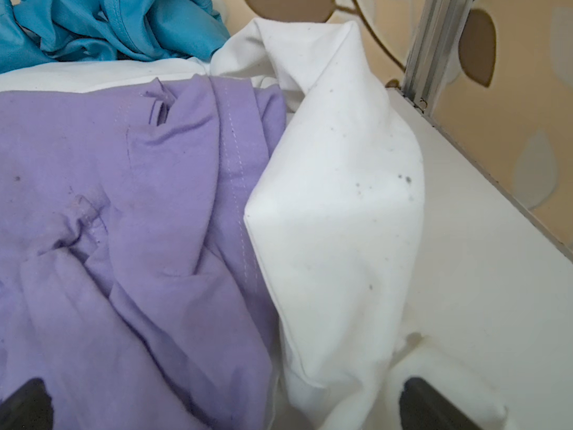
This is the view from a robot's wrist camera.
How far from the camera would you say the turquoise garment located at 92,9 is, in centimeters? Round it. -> 27 cm, roughly.
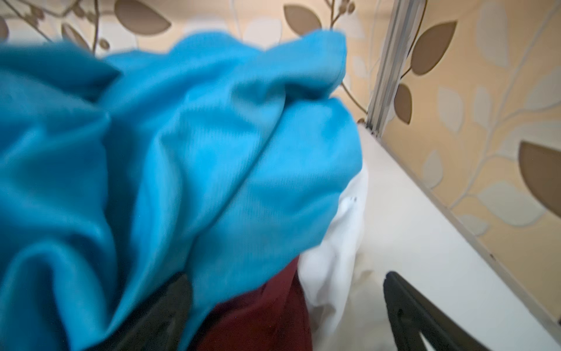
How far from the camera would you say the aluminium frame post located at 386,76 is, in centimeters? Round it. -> 44 cm, roughly.
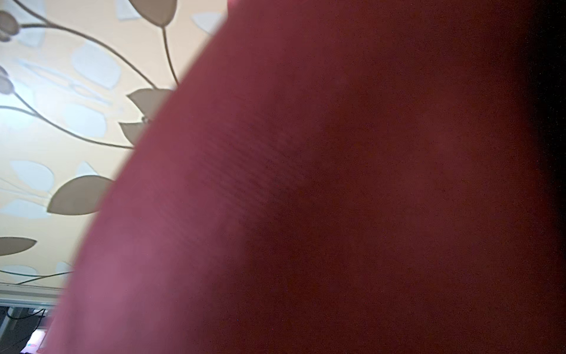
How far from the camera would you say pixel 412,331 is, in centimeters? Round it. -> 6 cm, roughly.
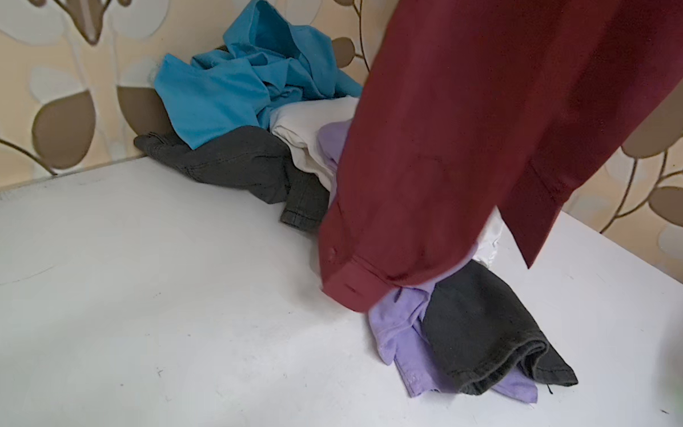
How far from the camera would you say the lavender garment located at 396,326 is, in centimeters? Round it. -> 38 cm, roughly.
